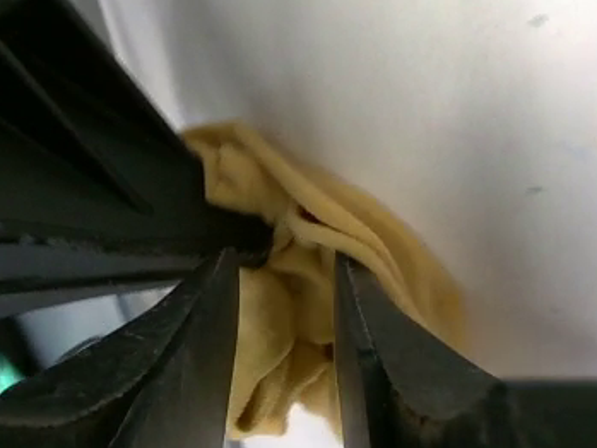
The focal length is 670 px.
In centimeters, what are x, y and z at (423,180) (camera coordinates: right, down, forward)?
(2.5, -0.9, 13.3)

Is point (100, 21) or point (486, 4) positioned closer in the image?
point (486, 4)

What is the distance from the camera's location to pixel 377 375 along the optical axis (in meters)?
0.081

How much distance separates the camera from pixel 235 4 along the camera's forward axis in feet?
0.503

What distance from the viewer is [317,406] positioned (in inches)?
6.96

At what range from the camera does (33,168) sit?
0.127m

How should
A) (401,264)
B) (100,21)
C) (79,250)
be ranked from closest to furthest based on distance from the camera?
1. (79,250)
2. (401,264)
3. (100,21)

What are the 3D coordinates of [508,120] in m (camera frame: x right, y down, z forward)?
(0.035, -0.017, 0.109)

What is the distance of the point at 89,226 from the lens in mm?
129

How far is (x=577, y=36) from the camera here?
0.303ft

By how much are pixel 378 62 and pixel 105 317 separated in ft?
1.035

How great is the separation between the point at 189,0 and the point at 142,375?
0.115 metres

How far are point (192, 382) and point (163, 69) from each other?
127 mm

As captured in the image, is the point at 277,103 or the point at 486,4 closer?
the point at 486,4

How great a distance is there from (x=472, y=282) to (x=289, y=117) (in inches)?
2.25

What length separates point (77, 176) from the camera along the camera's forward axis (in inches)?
5.27

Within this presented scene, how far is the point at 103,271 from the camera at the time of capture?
0.441 ft

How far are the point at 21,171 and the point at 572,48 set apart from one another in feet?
0.318

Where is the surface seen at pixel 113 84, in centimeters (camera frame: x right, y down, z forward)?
(-4.1, -3.1, 14.7)

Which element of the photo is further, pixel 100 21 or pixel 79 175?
pixel 100 21

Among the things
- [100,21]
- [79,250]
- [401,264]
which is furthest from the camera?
[100,21]

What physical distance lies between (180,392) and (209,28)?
10.7cm

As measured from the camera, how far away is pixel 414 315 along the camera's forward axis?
0.453ft
